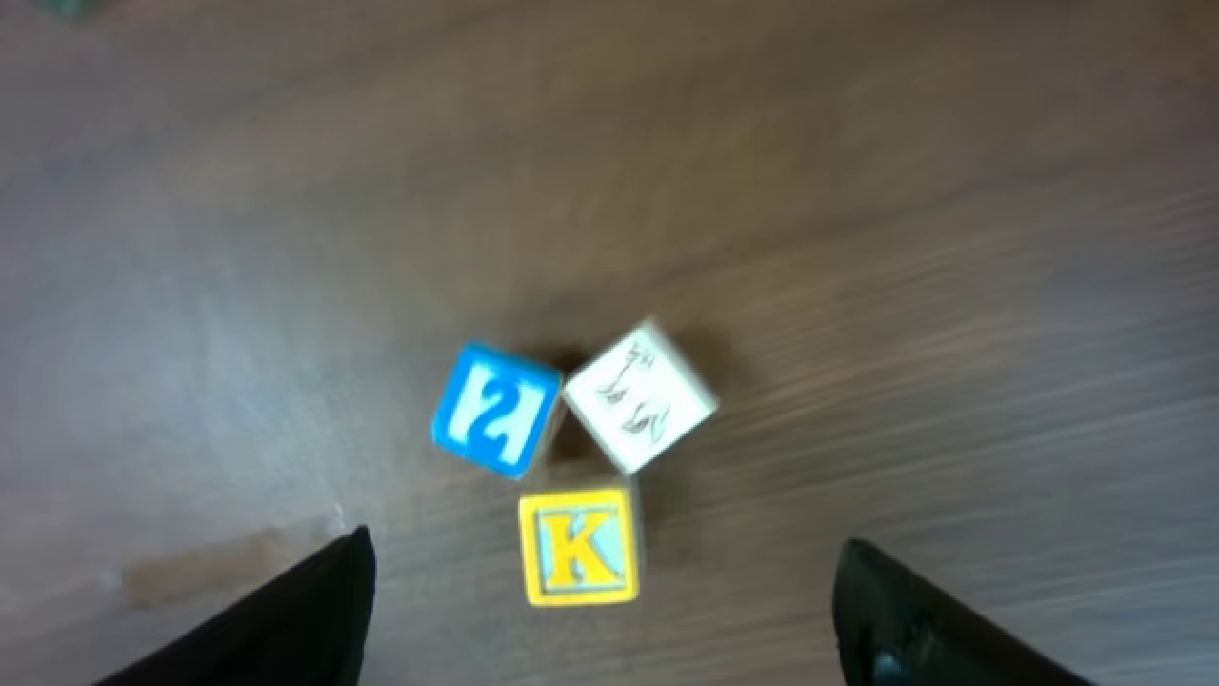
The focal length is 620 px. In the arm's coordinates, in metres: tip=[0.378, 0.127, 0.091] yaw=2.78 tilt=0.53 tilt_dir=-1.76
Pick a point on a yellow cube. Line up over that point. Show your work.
Yellow cube: at (578, 523)
Where the gripper would land: (630, 500)
Gap right in the image ≈ -0.014 m
Gap up in the image ≈ -0.006 m
Image right, in the arm's axes = (cos(yaw), sin(yaw)) = (cos(2.78), sin(2.78)) = (-0.935, 0.354)
Image up, in the arm's axes = (-sin(yaw), cos(yaw)) = (-0.354, -0.935)
Move = gap right * image right + gap up * image up = -0.014 * (-0.935, 0.354) + (-0.006) * (-0.354, -0.935) = (0.015, 0.001) m
New position = tip + move = (0.378, 0.127) + (0.015, 0.001) = (0.393, 0.128) m
Length of the move = sqrt(0.015^2 + 0.001^2) = 0.015 m
Lined up before moving (within 0.02 m)? 0.015 < 0.02, so yes
